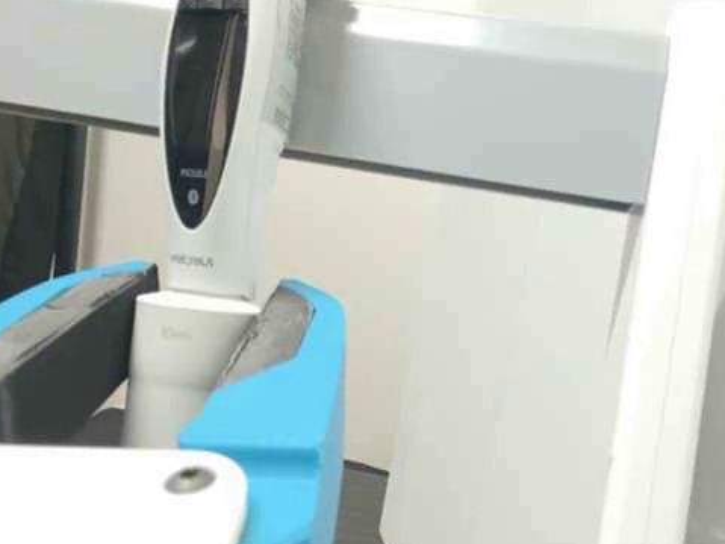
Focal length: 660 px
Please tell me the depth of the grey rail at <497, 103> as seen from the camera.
The estimated depth of the grey rail at <497, 103> from the camera is 18.8cm.

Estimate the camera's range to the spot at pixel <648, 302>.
The depth at the spot at pixel <648, 302> is 17.1cm.

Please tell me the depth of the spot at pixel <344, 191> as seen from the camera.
The spot at pixel <344, 191> sits 100.2cm from the camera.

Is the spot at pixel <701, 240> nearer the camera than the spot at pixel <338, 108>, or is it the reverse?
Comparing the spot at pixel <701, 240> with the spot at pixel <338, 108>, the nearer to the camera is the spot at pixel <701, 240>.

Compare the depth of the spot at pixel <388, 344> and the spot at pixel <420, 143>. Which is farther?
When the spot at pixel <388, 344> and the spot at pixel <420, 143> are compared by camera distance, the farther is the spot at pixel <388, 344>.

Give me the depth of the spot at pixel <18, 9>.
The camera sees the spot at pixel <18, 9> at a depth of 22.6cm.

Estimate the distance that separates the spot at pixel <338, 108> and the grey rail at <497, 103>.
The estimated distance from the grey rail at <497, 103> to the spot at pixel <338, 108> is 4.8cm.

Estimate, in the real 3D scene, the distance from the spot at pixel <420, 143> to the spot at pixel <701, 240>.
The actual distance between the spot at pixel <420, 143> and the spot at pixel <701, 240> is close to 8.1cm.

